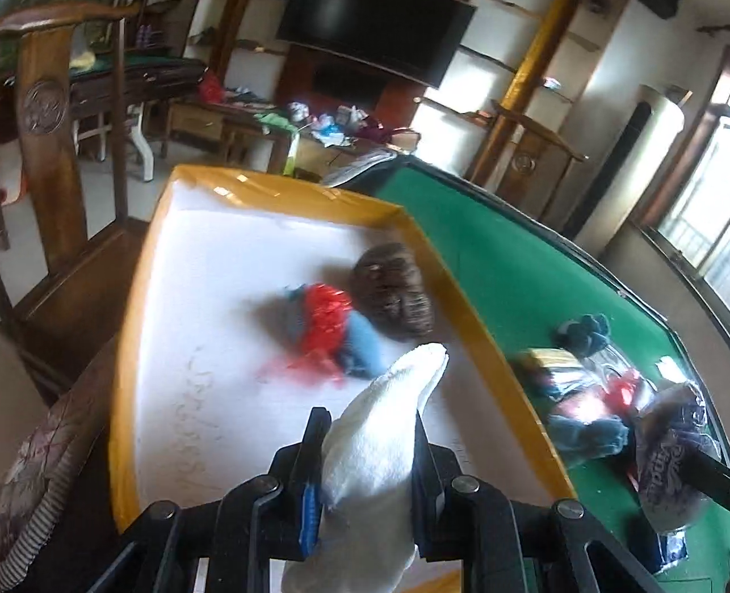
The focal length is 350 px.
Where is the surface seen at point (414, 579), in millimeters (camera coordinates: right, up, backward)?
(25, -138, -130)

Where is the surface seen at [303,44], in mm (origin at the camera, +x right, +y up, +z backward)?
(-384, 1632, -1803)

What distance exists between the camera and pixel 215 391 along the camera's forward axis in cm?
17.2

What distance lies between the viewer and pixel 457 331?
0.27 m

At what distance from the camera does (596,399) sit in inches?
10.65

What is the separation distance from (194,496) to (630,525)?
35.0 centimetres

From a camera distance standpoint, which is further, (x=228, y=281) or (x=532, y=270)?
(x=532, y=270)

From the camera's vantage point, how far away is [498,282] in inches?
16.56

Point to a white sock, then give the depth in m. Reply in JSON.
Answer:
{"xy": [369, 454], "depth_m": 0.085}

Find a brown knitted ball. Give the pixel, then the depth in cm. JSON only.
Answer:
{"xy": [392, 290], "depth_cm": 25.8}

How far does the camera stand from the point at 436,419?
21.4 centimetres

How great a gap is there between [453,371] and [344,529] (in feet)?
0.59

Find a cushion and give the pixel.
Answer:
(23, 483)

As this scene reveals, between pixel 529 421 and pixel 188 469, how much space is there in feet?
0.67

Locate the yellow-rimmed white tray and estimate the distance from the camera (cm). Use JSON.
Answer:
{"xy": [137, 307], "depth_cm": 16.3}

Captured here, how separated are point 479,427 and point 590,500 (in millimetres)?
139

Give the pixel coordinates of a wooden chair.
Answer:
[51, 131]

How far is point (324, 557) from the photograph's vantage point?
7.4 centimetres

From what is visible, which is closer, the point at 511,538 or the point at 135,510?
the point at 511,538

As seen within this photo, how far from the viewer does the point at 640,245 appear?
1588 mm

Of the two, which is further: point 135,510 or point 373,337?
point 373,337

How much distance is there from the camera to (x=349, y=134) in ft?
6.75
